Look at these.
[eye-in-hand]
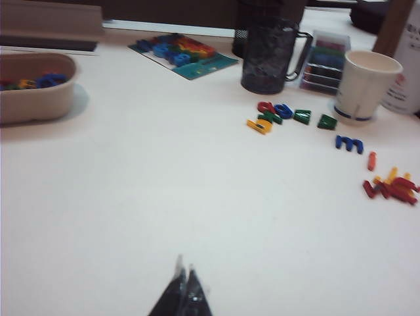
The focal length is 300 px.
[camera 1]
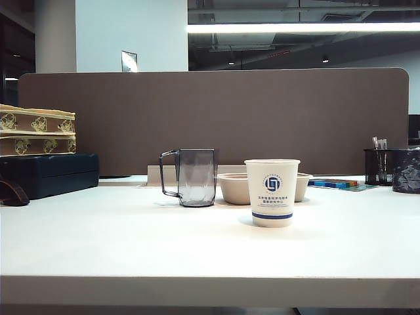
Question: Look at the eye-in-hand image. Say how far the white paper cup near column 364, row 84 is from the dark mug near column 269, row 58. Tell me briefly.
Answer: About 0.134 m apart.

